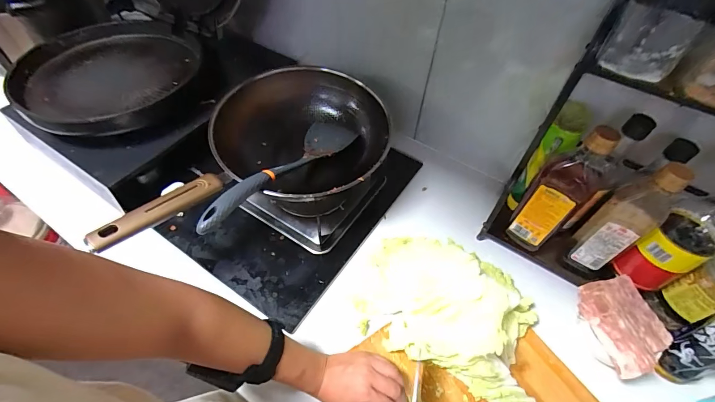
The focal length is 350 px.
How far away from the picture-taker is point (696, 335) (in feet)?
1.506

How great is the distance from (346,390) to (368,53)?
74.1 cm

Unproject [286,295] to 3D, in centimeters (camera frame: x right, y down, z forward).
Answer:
(-11.6, 15.4, 57.0)

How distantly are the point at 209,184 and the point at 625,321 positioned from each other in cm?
62.3

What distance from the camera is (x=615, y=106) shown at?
1.704 ft

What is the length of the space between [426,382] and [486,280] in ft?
0.561

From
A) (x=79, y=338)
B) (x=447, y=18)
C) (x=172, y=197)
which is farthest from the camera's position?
(x=447, y=18)

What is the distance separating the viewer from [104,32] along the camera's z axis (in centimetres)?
75.7

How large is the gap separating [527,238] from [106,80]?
2.703 feet

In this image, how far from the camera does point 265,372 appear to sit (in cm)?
40.2

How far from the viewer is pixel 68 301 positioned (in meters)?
0.225

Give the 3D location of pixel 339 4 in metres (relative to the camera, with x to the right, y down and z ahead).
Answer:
(-0.038, -0.415, 0.739)

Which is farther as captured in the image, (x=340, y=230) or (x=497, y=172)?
(x=497, y=172)

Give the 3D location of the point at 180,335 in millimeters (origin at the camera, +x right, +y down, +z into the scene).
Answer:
(-160, 121, 315)

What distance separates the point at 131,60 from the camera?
2.374 feet

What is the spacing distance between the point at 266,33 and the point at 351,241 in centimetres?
58.9

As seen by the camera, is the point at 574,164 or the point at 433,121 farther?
the point at 433,121

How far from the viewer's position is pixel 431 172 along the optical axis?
758 millimetres

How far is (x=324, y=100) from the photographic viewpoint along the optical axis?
2.240 ft

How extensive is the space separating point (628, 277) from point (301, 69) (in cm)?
66.5

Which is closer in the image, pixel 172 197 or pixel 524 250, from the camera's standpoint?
pixel 172 197

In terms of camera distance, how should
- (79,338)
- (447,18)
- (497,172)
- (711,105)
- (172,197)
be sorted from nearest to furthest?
(79,338) → (711,105) → (172,197) → (447,18) → (497,172)

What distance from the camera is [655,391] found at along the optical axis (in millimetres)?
520
